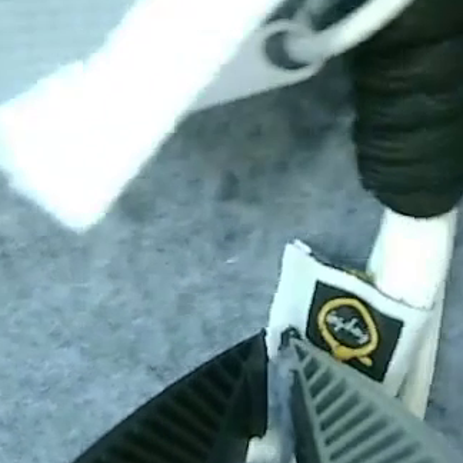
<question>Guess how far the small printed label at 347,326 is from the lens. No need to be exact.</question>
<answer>I'd estimate 0.12 m.</answer>
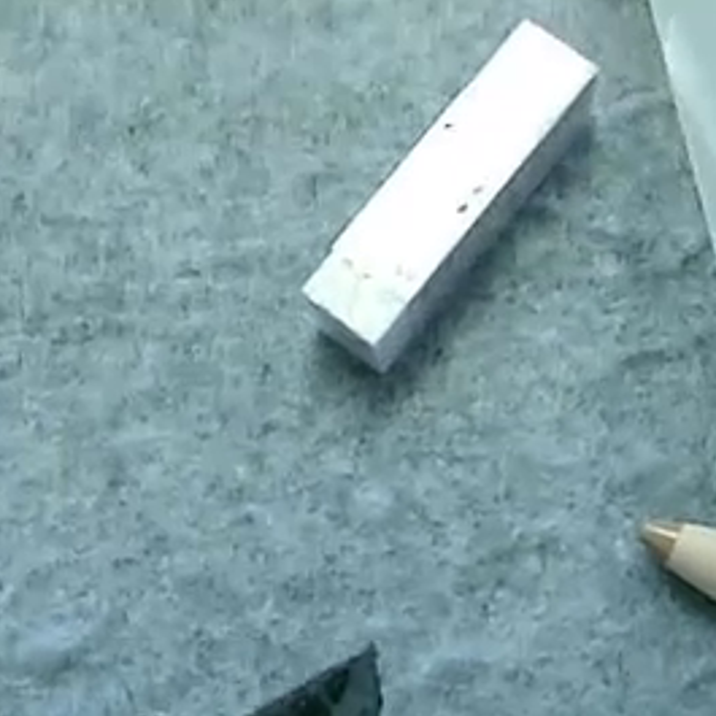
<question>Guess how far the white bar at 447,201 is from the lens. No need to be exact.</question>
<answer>I'd estimate 0.19 m.</answer>
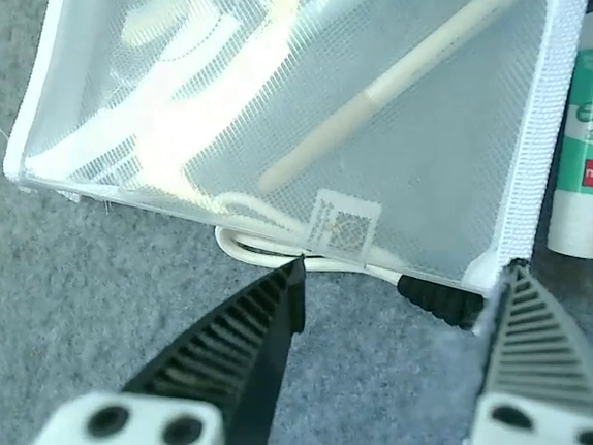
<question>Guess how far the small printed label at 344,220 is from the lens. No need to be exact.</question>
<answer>I'd estimate 0.19 m.</answer>
